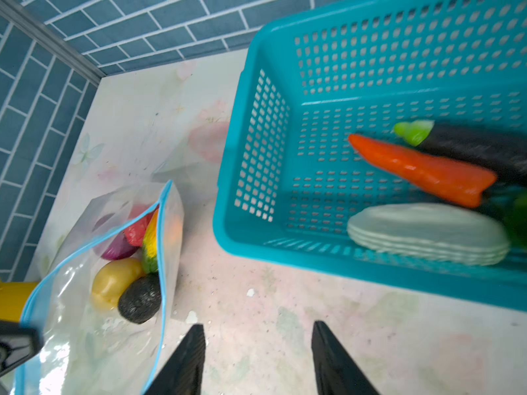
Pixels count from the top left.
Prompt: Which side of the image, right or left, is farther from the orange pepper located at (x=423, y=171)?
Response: left

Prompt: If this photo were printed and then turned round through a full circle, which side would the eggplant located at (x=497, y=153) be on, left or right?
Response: right

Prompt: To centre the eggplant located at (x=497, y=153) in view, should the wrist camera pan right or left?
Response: right

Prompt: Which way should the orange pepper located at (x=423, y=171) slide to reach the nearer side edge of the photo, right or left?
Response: right

